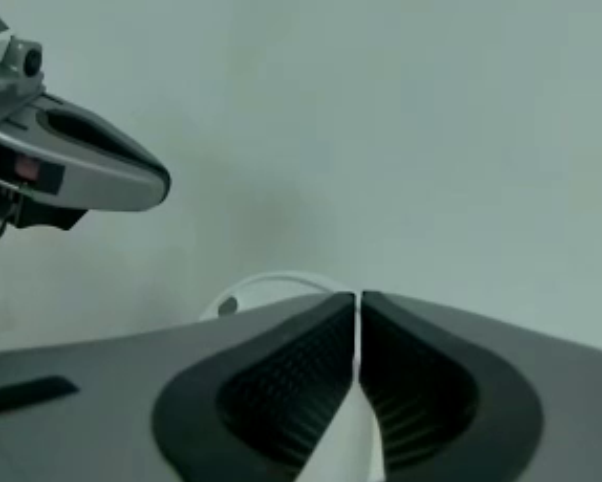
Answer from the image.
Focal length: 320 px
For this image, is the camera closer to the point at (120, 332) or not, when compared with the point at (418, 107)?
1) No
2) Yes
1
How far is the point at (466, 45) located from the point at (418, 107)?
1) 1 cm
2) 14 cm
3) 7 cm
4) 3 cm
2
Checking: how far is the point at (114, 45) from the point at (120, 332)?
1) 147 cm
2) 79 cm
2
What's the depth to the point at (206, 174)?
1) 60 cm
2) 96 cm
2
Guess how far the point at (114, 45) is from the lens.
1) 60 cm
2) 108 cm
1
